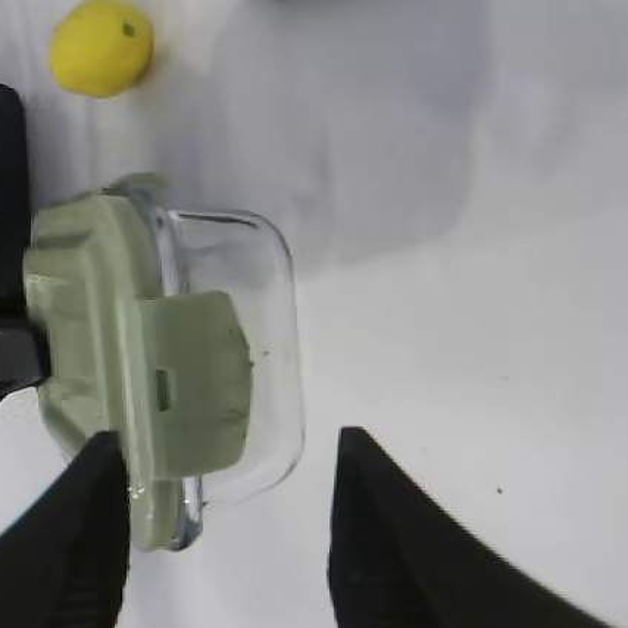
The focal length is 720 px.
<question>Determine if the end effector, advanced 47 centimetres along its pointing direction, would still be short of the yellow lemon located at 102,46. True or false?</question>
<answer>false</answer>
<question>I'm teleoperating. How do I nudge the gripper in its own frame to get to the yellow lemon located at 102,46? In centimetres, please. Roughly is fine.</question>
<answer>Move 6 centimetres to the left, 5 centimetres up and 33 centimetres forward.</answer>
